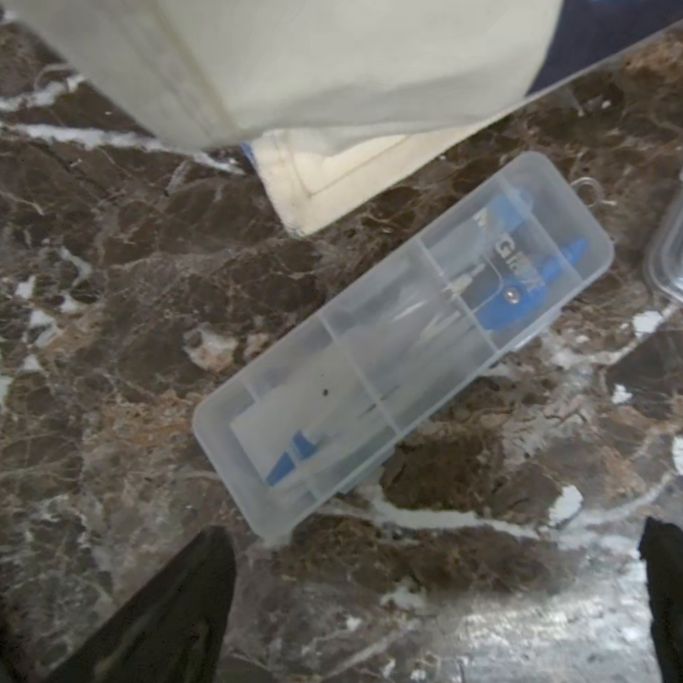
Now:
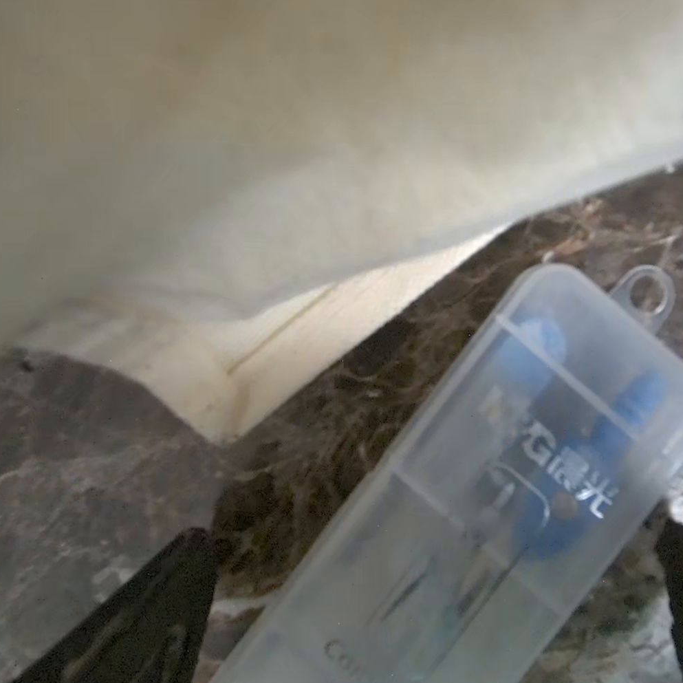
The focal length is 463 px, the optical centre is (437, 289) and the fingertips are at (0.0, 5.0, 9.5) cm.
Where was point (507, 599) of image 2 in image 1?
[466, 335]
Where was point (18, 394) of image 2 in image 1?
[157, 210]
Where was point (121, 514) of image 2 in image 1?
[210, 293]
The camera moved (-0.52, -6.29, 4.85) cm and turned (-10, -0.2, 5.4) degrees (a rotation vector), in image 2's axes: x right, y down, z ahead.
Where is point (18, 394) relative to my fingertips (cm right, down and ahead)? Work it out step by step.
Same point in image 1: (157, 210)
Lens distortion: small
Without the rotation = (157, 210) rotated by (10, 0.2, -5.4) degrees = (137, 152)
Disparity in y = 152 - 394 = -242 px
Pixels from centre = 152 - 289 = -137 px
Depth = (focal length * move down - pixels from centre * move ahead) / disparity = (463 * (-6.29) - (-137) * 4.85) / (-242) = (-2912.27 - (-664.45)) / (-242) = -2247.82 / (-242) = 9.3 cm
Right of the camera = (x - centre x) * depth / focal length = (18 - 437) * 9.3 / 463 = -8.4 cm
Down from the camera = (y - centre y) * depth / focal length = (394 - 289) * 9.3 / 463 = 2.1 cm
From the fingertips = (right, down, depth) - fingertips = (-8.4, 2.1, 9.3) - (0.0, 5.0, 9.5) = (-8.4, -2.9, -0.2) cm
If I closed now, would that point be between the fingertips? no
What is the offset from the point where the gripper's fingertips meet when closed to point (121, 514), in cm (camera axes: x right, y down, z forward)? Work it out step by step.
Same point in image 1: (210, 293)
Lens distortion: small
Without the rotation = (210, 293) rotated by (10, 0.2, -5.4) degrees = (207, 233)
Disparity in y = 233 - 514 = -281 px
Pixels from centre = 233 - 289 = -56 px
Depth = (focal length * move down - pixels from centre * move ahead) / disparity = (463 * (-6.29) - (-56) * 4.85) / (-281) = (-2912.27 - (-271.6)) / (-281) = -2640.67 / (-281) = 9.4 cm
Right of the camera ~ -6.4 cm
Down from the camera ~ 4.3 cm
From the fingertips = (right, down, depth) - fingertips = (-6.4, 4.3, 9.4) - (0.0, 5.0, 9.5) = (-6.4, -0.7, -0.1) cm
If I closed now, would that point be between the fingertips? no
